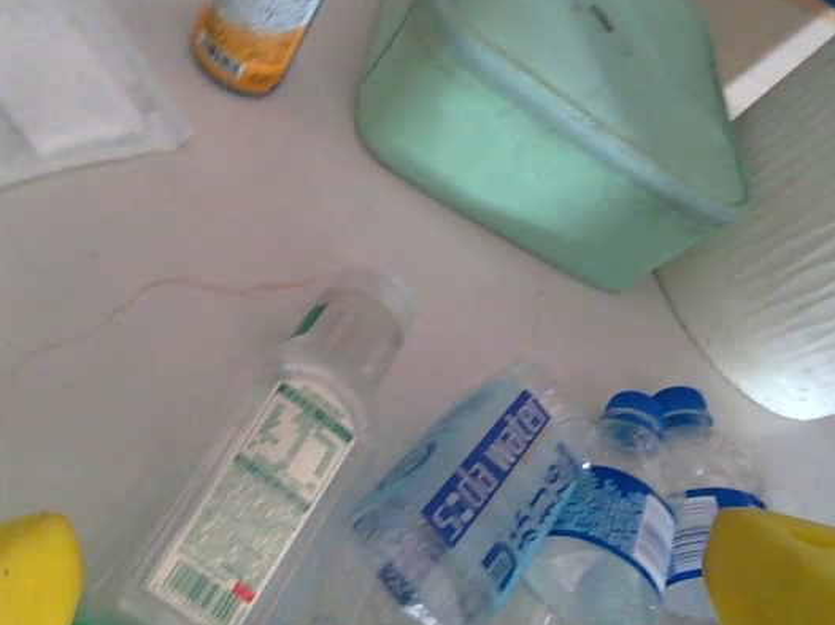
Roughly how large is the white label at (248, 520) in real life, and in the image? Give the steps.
Physical size ≈ 7.6 cm
Opposite edges: (185, 616), (332, 395)
Size in pixels = √((332 − 185)² + (616 − 395)²) = 265 px
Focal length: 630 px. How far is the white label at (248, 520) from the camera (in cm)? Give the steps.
Distance from the camera = focal length × physical size / size in pixels = 630 × 7.6 / 265 = 18.1 cm
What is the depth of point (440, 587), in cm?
19.7
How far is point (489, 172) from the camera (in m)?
0.340
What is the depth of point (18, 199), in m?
0.242
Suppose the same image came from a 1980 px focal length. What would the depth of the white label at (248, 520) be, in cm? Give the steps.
Distance from the camera = focal length × physical size / size in pixels = 1980 × 7.6 / 265 = 56.8 cm
